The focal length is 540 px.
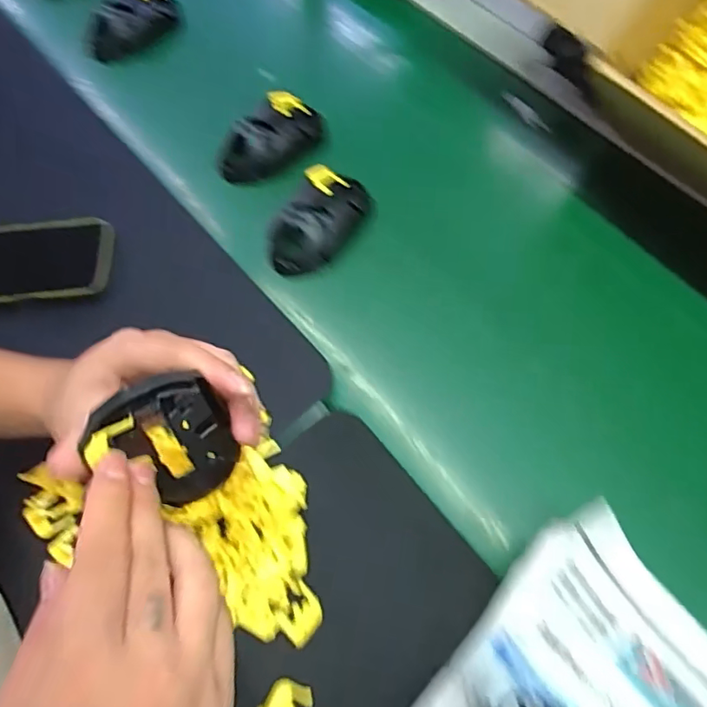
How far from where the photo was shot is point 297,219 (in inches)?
18.83

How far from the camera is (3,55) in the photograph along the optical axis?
60.9 centimetres

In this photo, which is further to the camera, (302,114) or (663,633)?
(302,114)

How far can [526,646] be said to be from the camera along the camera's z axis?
345mm

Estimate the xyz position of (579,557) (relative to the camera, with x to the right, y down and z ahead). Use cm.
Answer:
(14.6, 13.2, 35.0)

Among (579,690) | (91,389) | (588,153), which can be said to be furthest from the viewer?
(588,153)

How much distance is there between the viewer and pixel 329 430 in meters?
0.431

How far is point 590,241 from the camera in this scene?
0.574 metres

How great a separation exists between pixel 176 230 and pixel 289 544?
0.309m

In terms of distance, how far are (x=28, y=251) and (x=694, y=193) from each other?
25.51 inches

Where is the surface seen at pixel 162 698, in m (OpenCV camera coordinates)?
(-0.067, 0.121, 0.193)

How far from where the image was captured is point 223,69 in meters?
0.856

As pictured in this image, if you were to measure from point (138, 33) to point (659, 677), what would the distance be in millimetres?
770

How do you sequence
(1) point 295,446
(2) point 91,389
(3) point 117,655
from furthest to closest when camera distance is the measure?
(1) point 295,446 > (2) point 91,389 > (3) point 117,655

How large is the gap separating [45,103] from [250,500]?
1.558 ft

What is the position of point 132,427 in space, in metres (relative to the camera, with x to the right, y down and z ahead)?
(-0.100, 0.033, 0.245)

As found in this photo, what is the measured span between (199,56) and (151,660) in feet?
2.908

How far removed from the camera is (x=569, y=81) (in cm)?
56.5

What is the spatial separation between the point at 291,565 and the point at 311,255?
0.260 meters

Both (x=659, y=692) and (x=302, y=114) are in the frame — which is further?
(x=302, y=114)

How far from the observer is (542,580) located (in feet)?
1.137

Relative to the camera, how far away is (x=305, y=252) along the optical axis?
488mm

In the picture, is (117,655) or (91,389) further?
(91,389)
